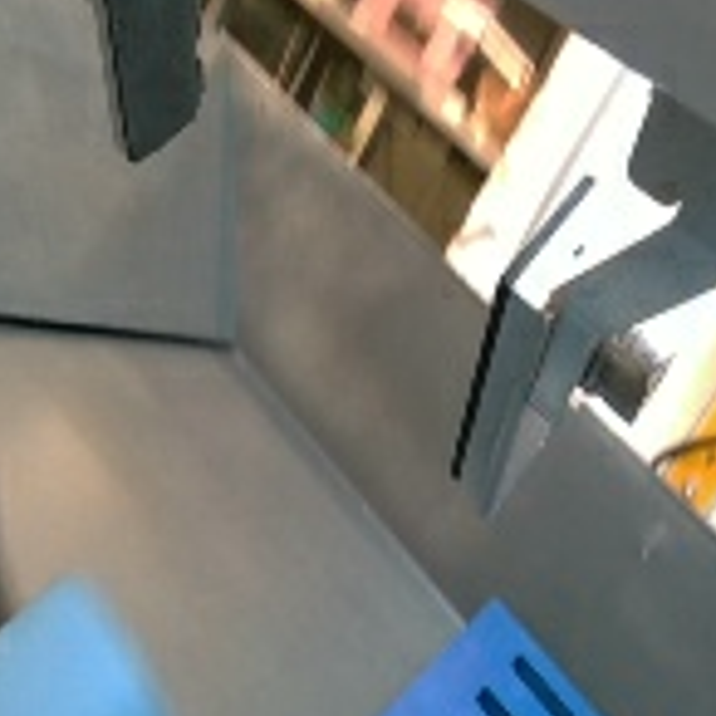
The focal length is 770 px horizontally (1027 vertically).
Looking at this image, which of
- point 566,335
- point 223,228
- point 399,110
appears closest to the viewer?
point 566,335

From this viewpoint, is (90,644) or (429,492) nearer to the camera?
(90,644)

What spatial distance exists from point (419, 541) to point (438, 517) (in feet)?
0.07

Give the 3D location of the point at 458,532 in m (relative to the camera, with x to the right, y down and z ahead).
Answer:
(0.073, 0.097, 0.573)

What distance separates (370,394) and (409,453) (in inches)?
1.82

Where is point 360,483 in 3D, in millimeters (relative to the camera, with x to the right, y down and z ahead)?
(1, 73, 595)

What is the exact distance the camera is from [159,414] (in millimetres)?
468

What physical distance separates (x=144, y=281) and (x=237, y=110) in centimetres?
19.0

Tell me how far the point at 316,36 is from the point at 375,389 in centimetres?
169.7

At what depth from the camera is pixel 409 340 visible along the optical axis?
1.966 ft

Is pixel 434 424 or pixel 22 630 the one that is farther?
pixel 434 424

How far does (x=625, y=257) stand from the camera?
10.3cm

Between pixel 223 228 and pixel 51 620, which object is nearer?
pixel 51 620

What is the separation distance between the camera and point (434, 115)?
1.99 m

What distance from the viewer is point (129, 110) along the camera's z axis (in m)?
0.15

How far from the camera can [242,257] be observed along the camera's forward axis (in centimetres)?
64.9

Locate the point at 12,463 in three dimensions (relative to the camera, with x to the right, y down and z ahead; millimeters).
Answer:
(-158, 36, 334)

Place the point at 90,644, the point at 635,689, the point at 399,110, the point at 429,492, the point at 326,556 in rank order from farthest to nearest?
1. the point at 399,110
2. the point at 429,492
3. the point at 635,689
4. the point at 326,556
5. the point at 90,644

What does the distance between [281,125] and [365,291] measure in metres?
0.14

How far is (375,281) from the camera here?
613 mm

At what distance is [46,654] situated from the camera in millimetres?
157

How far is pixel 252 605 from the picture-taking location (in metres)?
0.39

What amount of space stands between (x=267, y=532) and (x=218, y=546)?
2.12 inches
